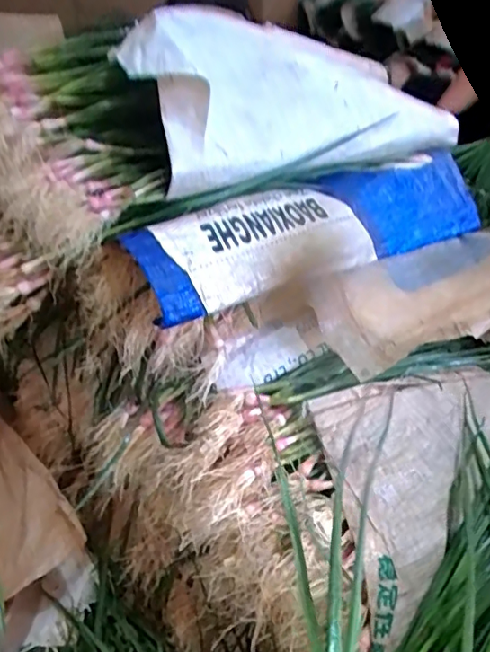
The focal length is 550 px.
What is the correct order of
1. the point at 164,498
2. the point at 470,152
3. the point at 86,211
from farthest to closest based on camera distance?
the point at 470,152 → the point at 164,498 → the point at 86,211

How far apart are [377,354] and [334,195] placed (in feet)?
0.68

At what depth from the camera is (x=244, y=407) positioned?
0.58 meters

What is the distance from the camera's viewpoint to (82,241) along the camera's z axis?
566mm

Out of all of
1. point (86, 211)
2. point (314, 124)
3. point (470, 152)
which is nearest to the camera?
point (86, 211)

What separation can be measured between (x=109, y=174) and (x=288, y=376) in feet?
1.04

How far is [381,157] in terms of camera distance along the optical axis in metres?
0.76

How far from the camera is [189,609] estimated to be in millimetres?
610

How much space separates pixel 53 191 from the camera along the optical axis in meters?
0.60

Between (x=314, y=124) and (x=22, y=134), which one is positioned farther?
(x=314, y=124)

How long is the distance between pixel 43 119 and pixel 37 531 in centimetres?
47.6

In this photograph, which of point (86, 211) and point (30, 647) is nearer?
point (86, 211)

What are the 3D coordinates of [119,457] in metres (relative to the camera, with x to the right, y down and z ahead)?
(-0.137, 0.144, 0.596)

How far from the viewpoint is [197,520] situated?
0.55m

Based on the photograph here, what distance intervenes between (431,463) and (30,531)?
18.44 inches

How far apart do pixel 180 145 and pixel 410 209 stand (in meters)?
0.32

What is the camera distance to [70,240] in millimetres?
569

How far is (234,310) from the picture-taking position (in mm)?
636

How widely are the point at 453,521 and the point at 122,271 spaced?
16.38 inches

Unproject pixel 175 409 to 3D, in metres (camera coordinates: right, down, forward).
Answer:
(-0.080, 0.097, 0.628)

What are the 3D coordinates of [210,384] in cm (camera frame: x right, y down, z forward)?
(-3.7, 6.3, 58.9)

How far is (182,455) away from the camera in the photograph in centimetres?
57.6

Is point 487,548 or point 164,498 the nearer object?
point 487,548
